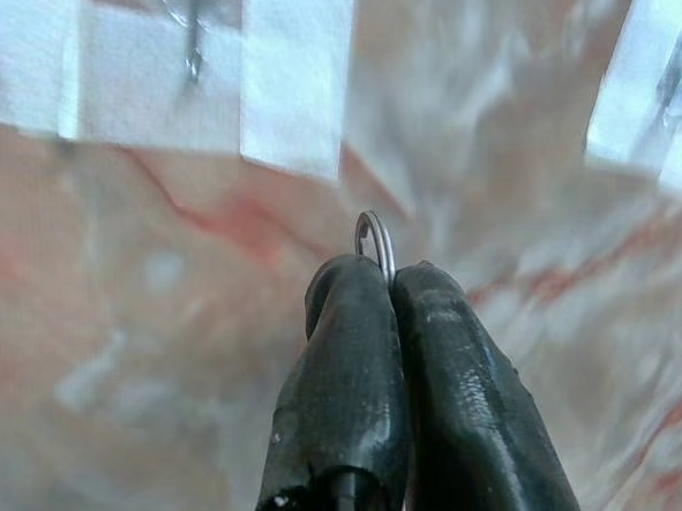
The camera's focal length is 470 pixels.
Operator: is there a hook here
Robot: Yep.
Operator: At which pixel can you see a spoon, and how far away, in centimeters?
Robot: Spoon not found.
